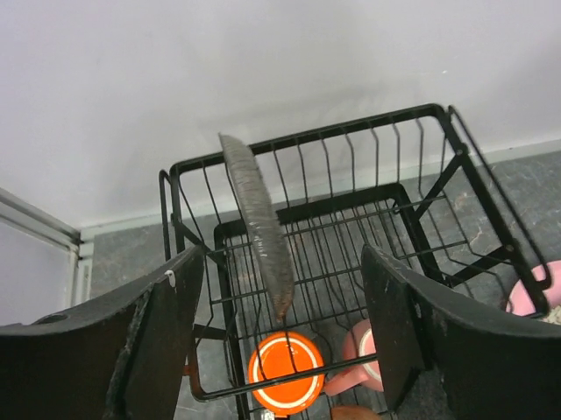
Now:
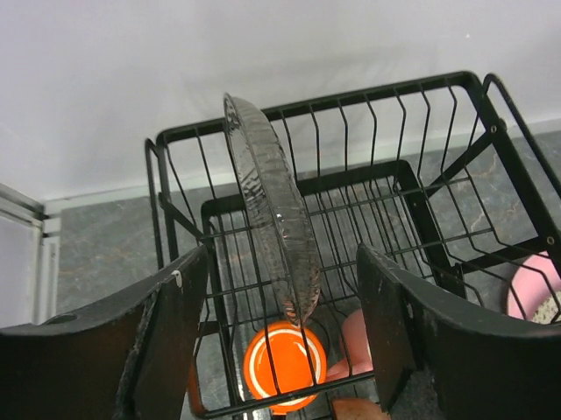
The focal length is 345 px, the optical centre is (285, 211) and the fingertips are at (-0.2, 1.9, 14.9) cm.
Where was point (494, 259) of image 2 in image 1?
[474, 270]
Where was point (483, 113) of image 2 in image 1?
[450, 139]
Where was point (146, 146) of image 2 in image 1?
[161, 176]
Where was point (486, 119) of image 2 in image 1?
[453, 144]
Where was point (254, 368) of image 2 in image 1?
[257, 372]
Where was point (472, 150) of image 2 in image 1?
[447, 172]
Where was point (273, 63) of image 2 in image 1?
[272, 103]
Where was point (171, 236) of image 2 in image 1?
[180, 250]
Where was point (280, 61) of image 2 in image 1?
[278, 101]
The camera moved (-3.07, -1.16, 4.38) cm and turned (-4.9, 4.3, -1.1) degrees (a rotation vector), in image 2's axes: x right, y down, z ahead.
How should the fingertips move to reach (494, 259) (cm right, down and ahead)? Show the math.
Match in image 1: (474, 270)
Lens distortion: small
With the camera's turn undone = (474, 270) rotated by (4.9, -4.3, 1.1) degrees = (439, 242)
Disparity in x = 439 - 494 = -55 px
Pixels from centre = 439 - 285 = 154 px
Depth = (focal length * move right - pixels from centre * move ahead) / disparity = (345 * (-3.07) - 154 * 4.38) / (-55) = (-1059.15 - 674.52) / (-55) = -1733.67 / (-55) = 31.5 cm
Right of the camera: about 19.3 cm
Down from the camera: about 4.5 cm
From the fingertips = (right, down, depth) - fingertips = (19.3, 4.5, 31.5) - (-0.2, 1.9, 14.9) = (19.5, 2.6, 16.6) cm
Is that point where the fingertips would close? no
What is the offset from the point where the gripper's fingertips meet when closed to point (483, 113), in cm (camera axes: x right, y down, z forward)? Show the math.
Match in image 1: (450, 139)
Lens distortion: small
With the camera's turn undone = (450, 139) rotated by (4.9, -4.3, 1.1) degrees = (424, 113)
Disparity in x = 424 - 483 = -59 px
Pixels from centre = 424 - 285 = 139 px
Depth = (focal length * move right - pixels from centre * move ahead) / disparity = (345 * (-3.07) - 139 * 4.38) / (-59) = (-1059.15 - 608.82) / (-59) = -1667.97 / (-59) = 28.3 cm
Right of the camera: about 16.5 cm
Down from the camera: about -8.2 cm
From the fingertips = (right, down, depth) - fingertips = (16.5, -8.2, 28.3) - (-0.2, 1.9, 14.9) = (16.7, -10.1, 13.4) cm
Is that point where the fingertips would close? no
